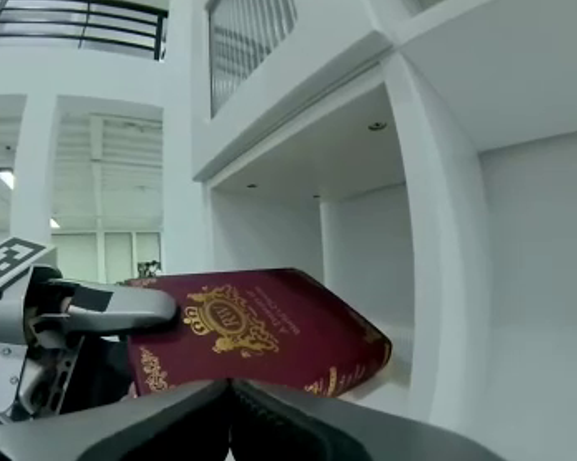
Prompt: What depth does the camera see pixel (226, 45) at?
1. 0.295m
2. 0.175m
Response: 1

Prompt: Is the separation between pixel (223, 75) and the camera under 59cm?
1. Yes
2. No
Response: 1

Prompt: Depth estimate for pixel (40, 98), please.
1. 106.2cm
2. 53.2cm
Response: 1

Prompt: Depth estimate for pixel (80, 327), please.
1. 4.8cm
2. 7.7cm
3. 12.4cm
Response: 3

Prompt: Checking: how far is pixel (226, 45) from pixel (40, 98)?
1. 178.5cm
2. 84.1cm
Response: 1

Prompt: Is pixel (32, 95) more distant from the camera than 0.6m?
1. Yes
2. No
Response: 1

